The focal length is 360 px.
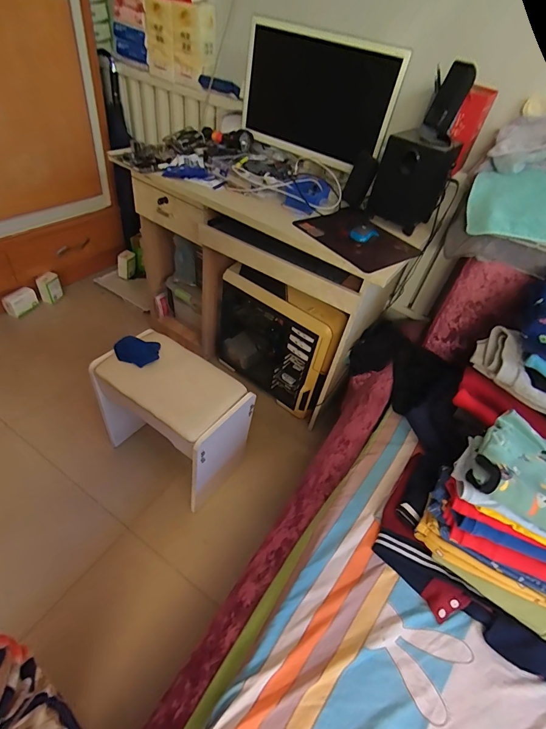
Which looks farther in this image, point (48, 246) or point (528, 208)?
point (48, 246)

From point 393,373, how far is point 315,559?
59.9 centimetres

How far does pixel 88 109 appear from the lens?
170.7 centimetres

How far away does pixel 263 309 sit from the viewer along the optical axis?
1.398m

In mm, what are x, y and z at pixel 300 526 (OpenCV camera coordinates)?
(63, 367, 812)

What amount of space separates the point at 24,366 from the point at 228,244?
3.213ft

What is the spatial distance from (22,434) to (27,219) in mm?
833

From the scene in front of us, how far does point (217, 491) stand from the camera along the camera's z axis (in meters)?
1.122

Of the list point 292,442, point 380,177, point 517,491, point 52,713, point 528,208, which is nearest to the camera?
point 52,713

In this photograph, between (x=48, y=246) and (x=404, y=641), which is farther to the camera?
(x=48, y=246)

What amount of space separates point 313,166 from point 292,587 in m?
1.217

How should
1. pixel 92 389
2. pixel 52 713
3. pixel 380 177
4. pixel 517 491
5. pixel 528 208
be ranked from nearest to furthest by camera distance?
pixel 52 713, pixel 517 491, pixel 528 208, pixel 380 177, pixel 92 389

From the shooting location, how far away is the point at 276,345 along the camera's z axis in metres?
1.434

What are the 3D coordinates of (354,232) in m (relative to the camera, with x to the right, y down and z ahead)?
(0.211, -0.342, 0.926)

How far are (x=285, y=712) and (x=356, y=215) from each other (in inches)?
43.68

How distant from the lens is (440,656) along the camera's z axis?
0.625 meters

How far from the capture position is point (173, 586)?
37.04 inches

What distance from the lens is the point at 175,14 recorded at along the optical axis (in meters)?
1.311

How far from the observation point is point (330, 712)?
0.552 metres

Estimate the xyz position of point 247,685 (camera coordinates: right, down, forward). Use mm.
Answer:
(-40, 502, 561)

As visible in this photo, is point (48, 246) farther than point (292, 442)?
Yes

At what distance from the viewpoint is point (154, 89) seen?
4.974 ft

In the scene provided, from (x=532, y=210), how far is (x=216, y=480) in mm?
1124
